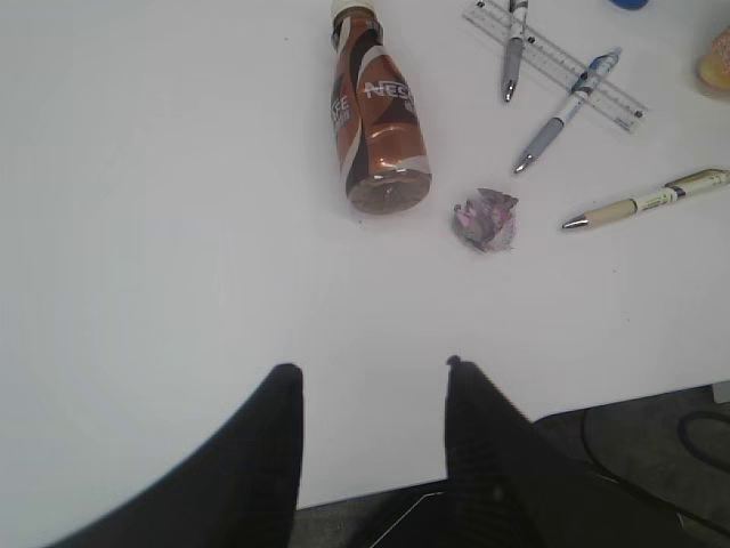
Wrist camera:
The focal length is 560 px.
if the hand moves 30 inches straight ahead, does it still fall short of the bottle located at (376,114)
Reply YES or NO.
NO.

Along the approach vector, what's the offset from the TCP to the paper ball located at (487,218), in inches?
10.2

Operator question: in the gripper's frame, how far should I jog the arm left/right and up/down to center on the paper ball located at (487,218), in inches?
right: 3.0 / down: 1.5

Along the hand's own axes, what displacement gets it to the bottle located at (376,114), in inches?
right: 0.1 / up: 1.1 / forward: 10.2

